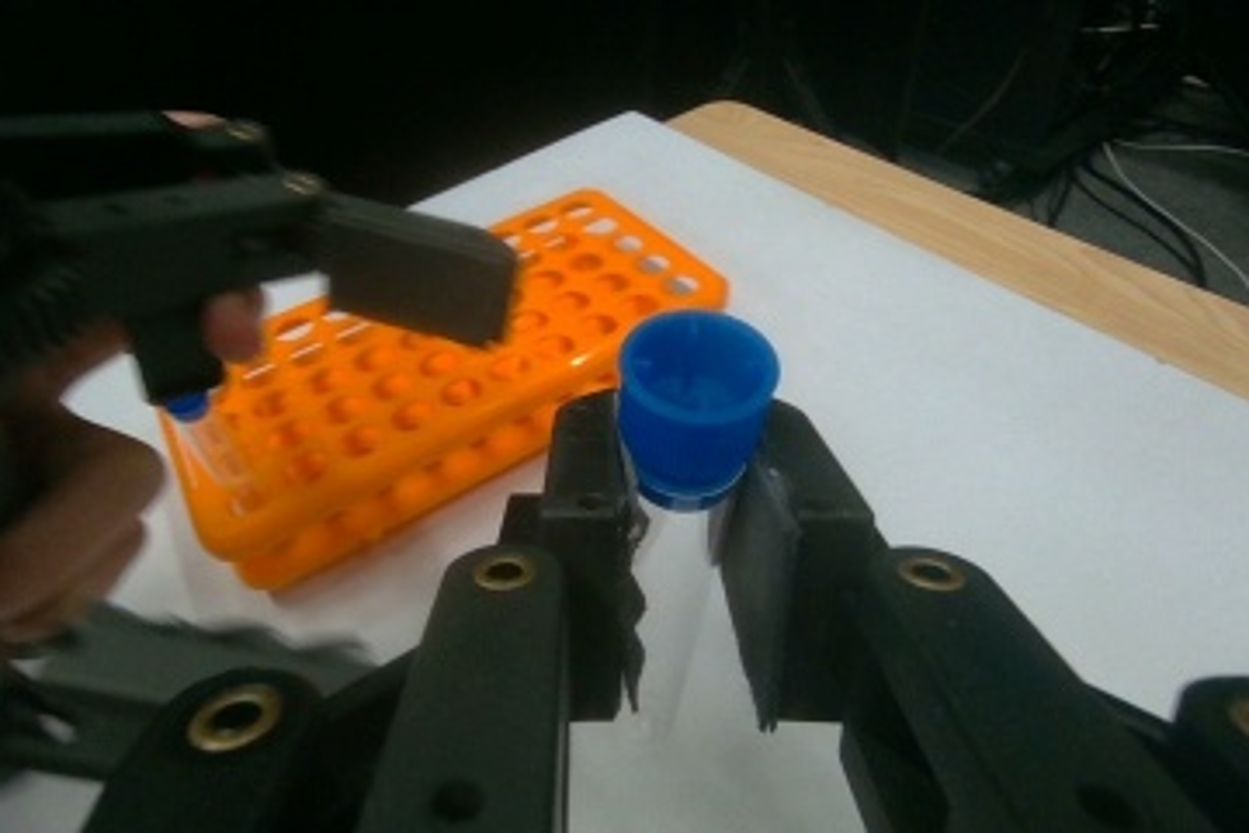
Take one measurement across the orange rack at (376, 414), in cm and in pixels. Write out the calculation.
Actual span: about 23.9 cm
Opposite edges: (189, 505), (664, 238)
Span in the image = sqrt((664 - 189)^2 + (505 - 238)^2) = 545 px
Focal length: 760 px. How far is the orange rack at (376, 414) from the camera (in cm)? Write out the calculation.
Depth = focal length * actual span / span in the image = 760 * 23.9 / 545 = 33.3 cm
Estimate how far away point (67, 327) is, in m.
0.130
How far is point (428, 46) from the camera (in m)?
1.059
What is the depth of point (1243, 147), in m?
1.589
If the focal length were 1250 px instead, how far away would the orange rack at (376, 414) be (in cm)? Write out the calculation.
Depth = focal length * actual span / span in the image = 1250 * 23.9 / 545 = 54.8 cm
